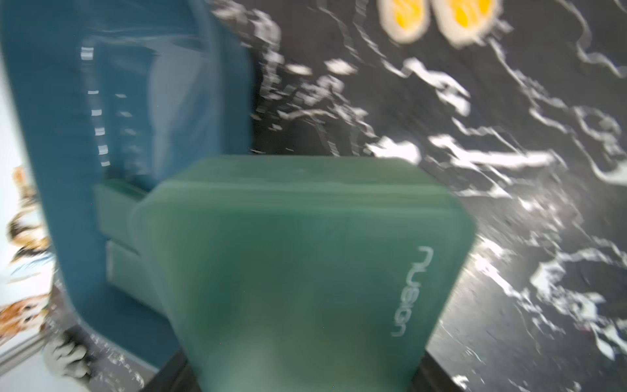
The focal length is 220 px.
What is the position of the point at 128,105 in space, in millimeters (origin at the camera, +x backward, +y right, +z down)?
(-254, -203, -100)

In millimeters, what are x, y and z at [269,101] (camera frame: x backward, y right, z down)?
(-205, -33, -84)

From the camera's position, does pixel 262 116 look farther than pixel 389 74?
Yes

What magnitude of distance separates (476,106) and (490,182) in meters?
0.05

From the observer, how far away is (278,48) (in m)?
0.19

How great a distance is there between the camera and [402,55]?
16.3cm

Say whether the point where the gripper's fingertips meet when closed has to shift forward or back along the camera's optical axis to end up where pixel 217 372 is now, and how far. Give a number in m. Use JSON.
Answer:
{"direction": "back", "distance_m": 0.033}

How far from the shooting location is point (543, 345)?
7.05 inches

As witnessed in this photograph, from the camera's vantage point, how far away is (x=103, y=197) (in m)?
0.27

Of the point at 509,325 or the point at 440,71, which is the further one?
the point at 509,325

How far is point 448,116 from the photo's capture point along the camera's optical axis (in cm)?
16.3

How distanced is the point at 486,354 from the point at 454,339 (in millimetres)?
27

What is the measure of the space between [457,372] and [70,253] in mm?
447

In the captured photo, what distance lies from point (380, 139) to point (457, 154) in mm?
57

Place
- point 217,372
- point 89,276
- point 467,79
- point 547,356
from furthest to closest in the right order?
point 89,276 > point 547,356 > point 467,79 > point 217,372

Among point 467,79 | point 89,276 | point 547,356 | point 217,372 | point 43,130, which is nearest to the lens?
point 217,372

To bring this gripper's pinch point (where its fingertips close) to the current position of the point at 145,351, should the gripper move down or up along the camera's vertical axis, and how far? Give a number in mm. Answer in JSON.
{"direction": "down", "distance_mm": 122}

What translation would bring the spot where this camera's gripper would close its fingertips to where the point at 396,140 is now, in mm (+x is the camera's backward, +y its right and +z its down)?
(-83, 74, -95)

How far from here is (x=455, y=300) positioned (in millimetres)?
194

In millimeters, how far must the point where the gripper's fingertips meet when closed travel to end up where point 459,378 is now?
218

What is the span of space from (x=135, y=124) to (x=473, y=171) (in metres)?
0.35

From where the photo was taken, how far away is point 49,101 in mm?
221

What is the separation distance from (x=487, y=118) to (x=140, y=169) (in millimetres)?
353

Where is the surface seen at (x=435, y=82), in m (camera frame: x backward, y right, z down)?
(-0.160, 0.096, -0.079)

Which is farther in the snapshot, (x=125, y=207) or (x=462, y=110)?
(x=125, y=207)

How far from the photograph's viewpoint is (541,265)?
16.6 centimetres

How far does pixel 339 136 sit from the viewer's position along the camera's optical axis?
192mm
